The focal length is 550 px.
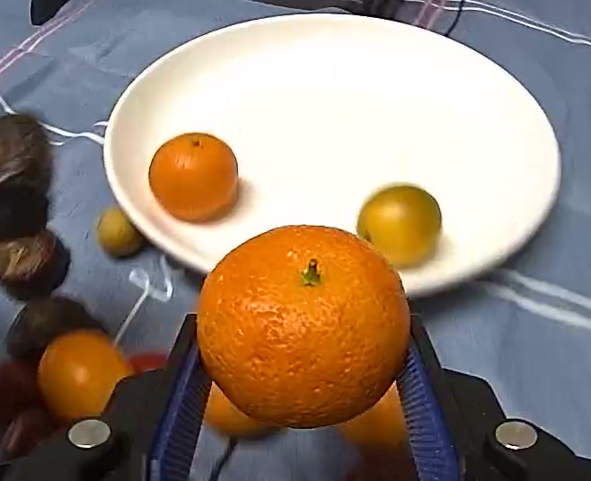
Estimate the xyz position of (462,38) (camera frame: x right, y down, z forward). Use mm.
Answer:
(143, -171, 436)

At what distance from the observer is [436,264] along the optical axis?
247 mm

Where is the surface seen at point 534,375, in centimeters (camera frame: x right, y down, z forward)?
(10.6, 6.2, 22.5)

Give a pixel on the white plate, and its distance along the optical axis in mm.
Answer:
(356, 80), 371 mm

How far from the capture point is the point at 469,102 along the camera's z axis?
341 millimetres

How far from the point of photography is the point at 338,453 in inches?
8.14

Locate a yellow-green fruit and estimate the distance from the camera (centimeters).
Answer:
(400,224), 24.1 centimeters

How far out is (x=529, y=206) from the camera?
258mm

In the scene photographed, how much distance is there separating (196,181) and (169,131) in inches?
3.20

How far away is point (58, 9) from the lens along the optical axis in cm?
51.0

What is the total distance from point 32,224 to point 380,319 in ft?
0.37

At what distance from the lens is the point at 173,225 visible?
27.3cm

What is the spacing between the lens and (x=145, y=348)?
242 millimetres

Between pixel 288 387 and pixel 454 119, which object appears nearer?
pixel 288 387

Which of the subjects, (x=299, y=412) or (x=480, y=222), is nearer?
(x=299, y=412)

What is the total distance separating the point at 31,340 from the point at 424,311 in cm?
17.8

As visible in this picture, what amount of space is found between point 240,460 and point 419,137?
0.22 m

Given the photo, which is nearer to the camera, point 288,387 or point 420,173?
point 288,387

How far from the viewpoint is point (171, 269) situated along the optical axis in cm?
27.3
